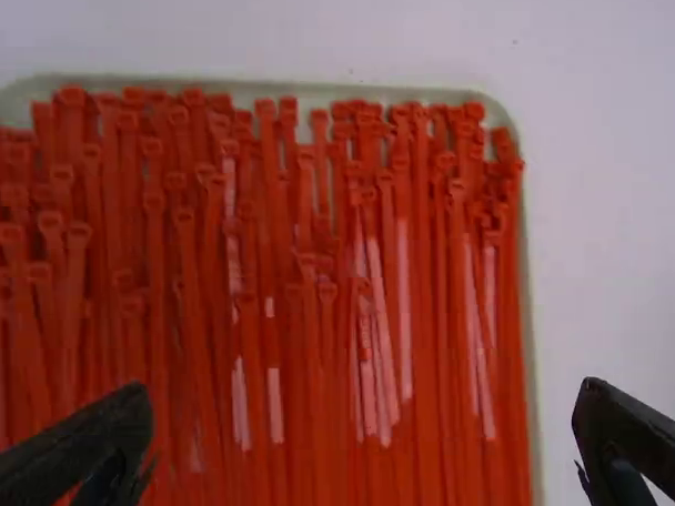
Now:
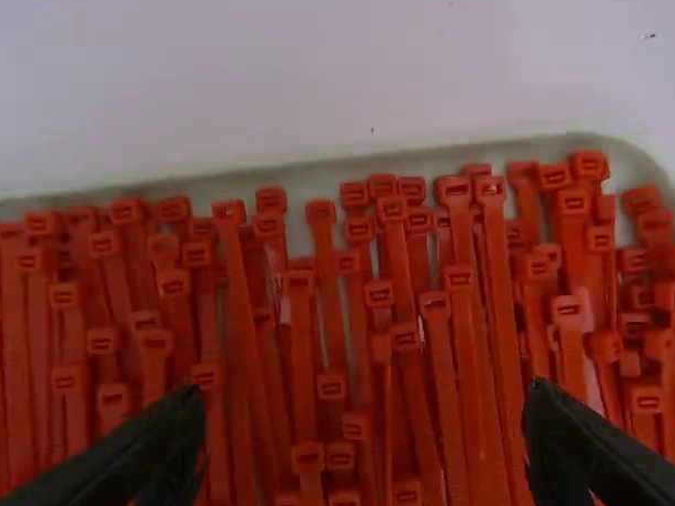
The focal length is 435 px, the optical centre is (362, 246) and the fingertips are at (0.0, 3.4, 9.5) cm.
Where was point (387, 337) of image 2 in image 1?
[357, 193]
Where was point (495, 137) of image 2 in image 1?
[425, 85]
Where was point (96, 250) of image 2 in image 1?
[173, 119]
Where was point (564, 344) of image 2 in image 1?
[454, 206]
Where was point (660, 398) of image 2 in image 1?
[498, 238]
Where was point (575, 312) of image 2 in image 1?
[461, 188]
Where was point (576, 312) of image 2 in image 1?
[461, 188]
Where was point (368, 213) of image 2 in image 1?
[347, 122]
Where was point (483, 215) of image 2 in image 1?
[416, 130]
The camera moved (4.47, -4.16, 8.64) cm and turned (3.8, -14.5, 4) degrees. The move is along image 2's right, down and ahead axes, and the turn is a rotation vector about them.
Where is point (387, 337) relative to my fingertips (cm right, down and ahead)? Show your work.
In image 1: (357, 193)
Lens distortion: small
Without the rotation = (357, 193) rotated by (-3.8, 14.5, -4) degrees = (466, 218)
Disparity in y = 218 - 337 = -119 px
Pixels from centre = 218 - 246 = -28 px
Depth = (focal length * move down - pixels from centre * move ahead) / disparity = (435 * (-4.16) - (-28) * 8.64) / (-119) = (-1809.6 - (-241.92)) / (-119) = -1567.68 / (-119) = 13.2 cm
Right of the camera = (x - centre x) * depth / focal length = (387 - 362) * 13.2 / 435 = 0.8 cm
Down from the camera = (y - centre y) * depth / focal length = (337 - 246) * 13.2 / 435 = 2.8 cm
Offset = (right, down, depth) - fingertips = (0.8, 2.8, 13.2) - (0.0, 3.4, 9.5) = (0.8, -0.6, 3.7) cm
Between the fingers? no
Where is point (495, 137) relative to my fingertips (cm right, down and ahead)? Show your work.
In image 1: (425, 85)
Lens distortion: small
Without the rotation = (425, 85) rotated by (-3.8, 14.5, -4) degrees = (530, 99)
Disparity in y = 99 - 137 = -38 px
Pixels from centre = 99 - 246 = -147 px
Depth = (focal length * move down - pixels from centre * move ahead) / disparity = (435 * (-4.16) - (-147) * 8.64) / (-38) = (-1809.6 - (-1270.08)) / (-38) = -539.52 / (-38) = 14.2 cm
Right of the camera = (x - centre x) * depth / focal length = (495 - 362) * 14.2 / 435 = 4.3 cm
Down from the camera = (y - centre y) * depth / focal length = (137 - 246) * 14.2 / 435 = -3.6 cm
Offset = (right, down, depth) - fingertips = (4.3, -3.6, 14.2) - (0.0, 3.4, 9.5) = (4.3, -7.0, 4.7) cm
Between the fingers? no
